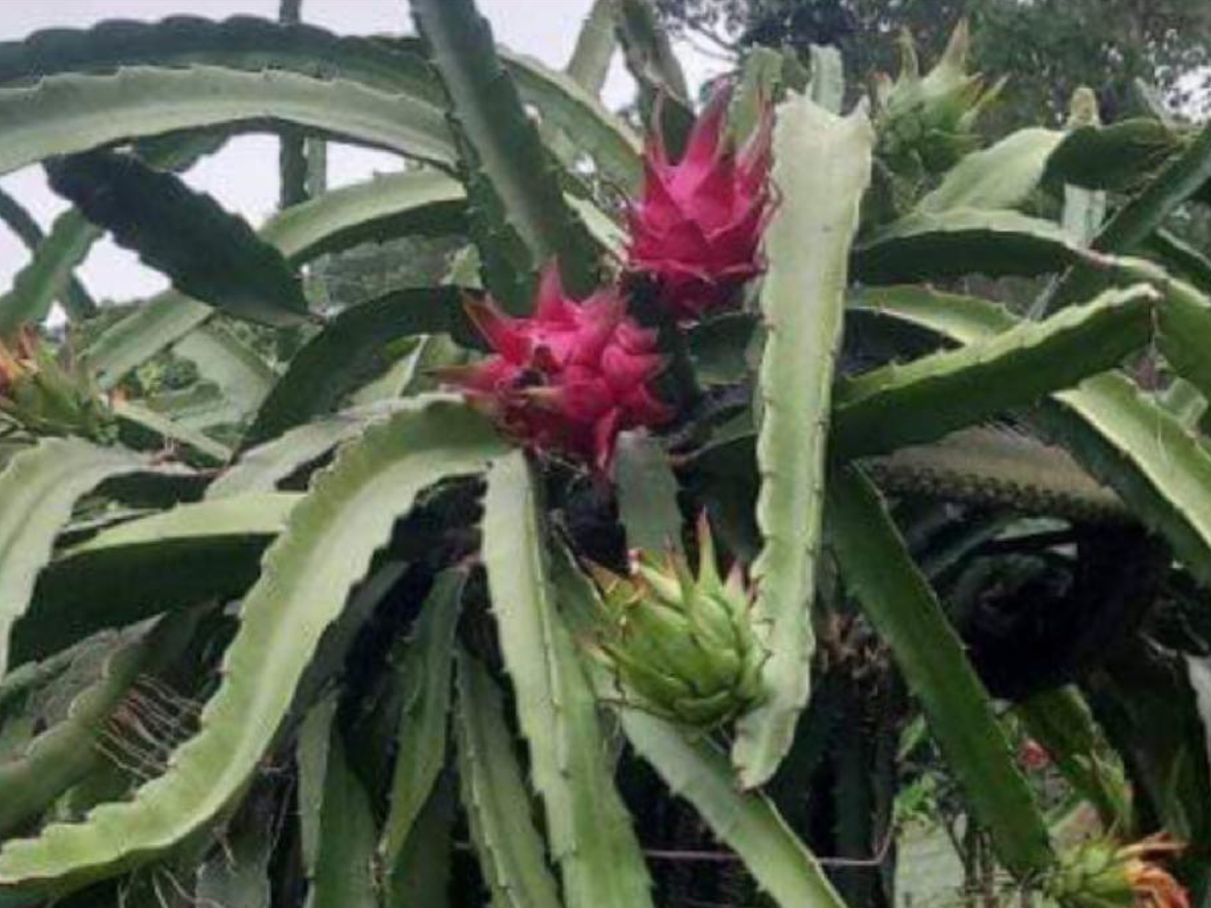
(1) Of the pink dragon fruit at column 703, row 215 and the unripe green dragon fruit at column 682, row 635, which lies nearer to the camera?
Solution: The unripe green dragon fruit.
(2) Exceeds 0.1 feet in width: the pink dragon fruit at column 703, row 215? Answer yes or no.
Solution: Yes.
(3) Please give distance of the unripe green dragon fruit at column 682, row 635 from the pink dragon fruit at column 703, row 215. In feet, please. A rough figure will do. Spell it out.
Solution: One foot.
